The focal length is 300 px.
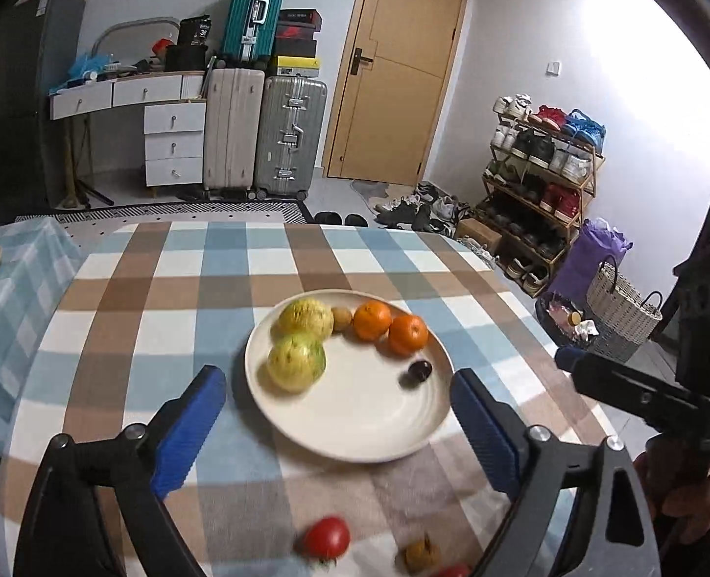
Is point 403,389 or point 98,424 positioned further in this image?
point 403,389

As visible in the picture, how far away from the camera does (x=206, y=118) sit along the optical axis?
1270 mm

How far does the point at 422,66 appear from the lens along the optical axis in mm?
1924

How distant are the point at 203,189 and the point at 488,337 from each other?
5.532ft

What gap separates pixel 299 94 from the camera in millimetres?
1364

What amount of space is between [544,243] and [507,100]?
0.89m

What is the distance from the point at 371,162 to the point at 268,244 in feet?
7.18

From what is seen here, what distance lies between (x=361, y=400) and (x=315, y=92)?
163.5 cm

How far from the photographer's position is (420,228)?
5.522 feet

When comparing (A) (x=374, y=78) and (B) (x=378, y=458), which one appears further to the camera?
(A) (x=374, y=78)

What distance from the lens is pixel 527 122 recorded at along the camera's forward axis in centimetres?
130.9

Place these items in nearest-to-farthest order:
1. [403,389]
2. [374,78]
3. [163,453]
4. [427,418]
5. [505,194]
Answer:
[163,453] < [427,418] < [403,389] < [505,194] < [374,78]

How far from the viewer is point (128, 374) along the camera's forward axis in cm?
21.4

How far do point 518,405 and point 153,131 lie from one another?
1818mm

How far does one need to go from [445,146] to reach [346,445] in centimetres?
267.5

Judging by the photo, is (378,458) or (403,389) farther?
(403,389)

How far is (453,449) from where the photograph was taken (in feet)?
0.79

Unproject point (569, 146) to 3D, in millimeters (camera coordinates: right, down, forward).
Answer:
(1130, -727, 1143)

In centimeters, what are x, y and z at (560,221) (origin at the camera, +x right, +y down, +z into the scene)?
(106.6, -33.7, 126.5)

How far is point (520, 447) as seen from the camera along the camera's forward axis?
2.58 inches

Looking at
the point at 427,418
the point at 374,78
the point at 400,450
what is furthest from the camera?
the point at 374,78

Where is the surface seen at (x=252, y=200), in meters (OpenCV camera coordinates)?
(-0.602, -0.524, 1.657)

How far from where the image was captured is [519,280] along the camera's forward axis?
155.6 centimetres
